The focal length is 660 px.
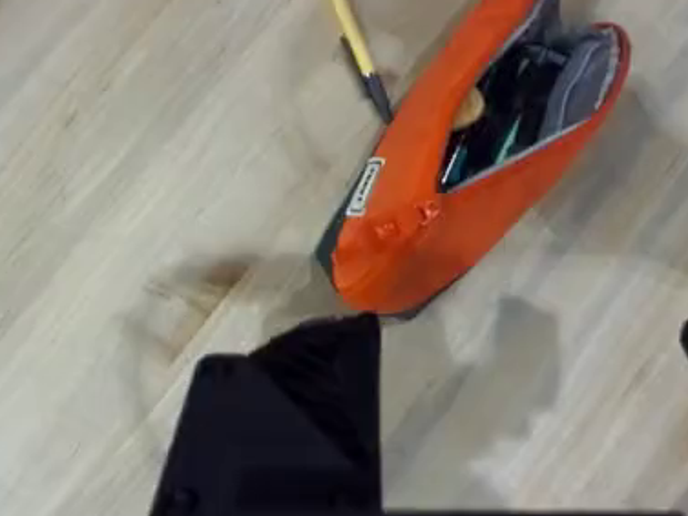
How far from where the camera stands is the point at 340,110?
0.443 meters

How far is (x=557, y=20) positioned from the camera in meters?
0.417

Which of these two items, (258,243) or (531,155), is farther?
(258,243)

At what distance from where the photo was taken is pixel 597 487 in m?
0.427

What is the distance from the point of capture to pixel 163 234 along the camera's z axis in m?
0.429

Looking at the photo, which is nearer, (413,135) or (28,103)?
(413,135)

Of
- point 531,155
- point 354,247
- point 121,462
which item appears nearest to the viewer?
point 531,155

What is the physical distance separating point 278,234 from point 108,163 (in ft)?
0.378

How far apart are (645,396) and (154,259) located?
0.335 m

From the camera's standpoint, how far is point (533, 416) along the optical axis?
1.410 ft

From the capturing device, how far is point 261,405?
125mm

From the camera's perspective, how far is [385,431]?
0.424 m

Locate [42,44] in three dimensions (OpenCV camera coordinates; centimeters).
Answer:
(-19.0, -13.5, 43.8)

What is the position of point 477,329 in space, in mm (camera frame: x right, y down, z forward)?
(88, 47, 434)

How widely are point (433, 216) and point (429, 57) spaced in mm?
159

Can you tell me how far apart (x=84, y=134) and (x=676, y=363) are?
417 millimetres

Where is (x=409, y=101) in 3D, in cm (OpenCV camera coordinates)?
(3.8, -9.0, 38.5)

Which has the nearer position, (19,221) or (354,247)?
(354,247)

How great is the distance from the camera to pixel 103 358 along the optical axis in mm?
420

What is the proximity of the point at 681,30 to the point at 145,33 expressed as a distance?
367 mm

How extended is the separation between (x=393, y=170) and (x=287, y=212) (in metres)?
0.093

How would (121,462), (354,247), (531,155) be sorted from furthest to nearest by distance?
(121,462)
(354,247)
(531,155)

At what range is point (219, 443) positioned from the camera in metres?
0.117
